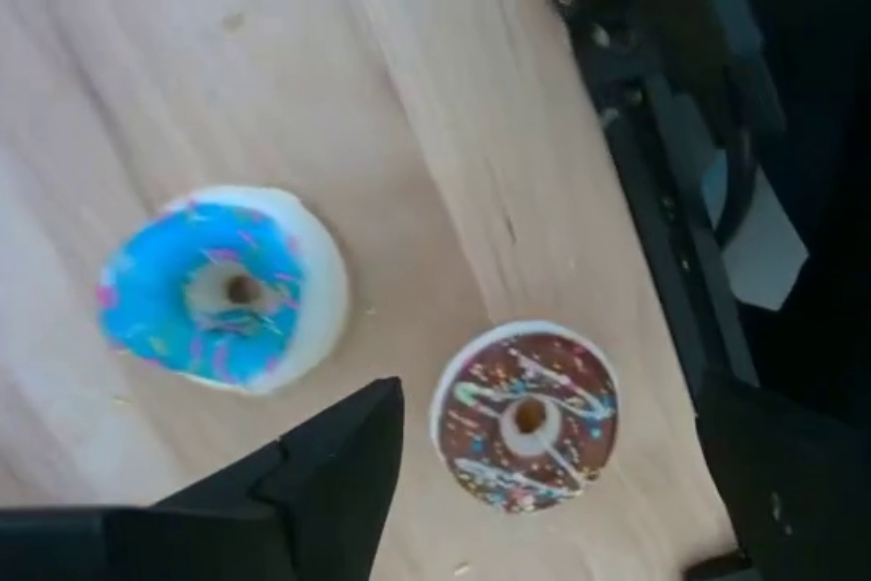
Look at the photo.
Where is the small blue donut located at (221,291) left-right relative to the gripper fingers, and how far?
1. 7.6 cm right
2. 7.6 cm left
2. 7.6 cm left
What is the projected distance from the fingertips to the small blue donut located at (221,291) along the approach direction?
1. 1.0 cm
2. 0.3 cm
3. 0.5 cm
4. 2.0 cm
4. 2.0 cm
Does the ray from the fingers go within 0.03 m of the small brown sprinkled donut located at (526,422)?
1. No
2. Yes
2. Yes
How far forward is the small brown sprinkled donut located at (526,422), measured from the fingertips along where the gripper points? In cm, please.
1.2 cm
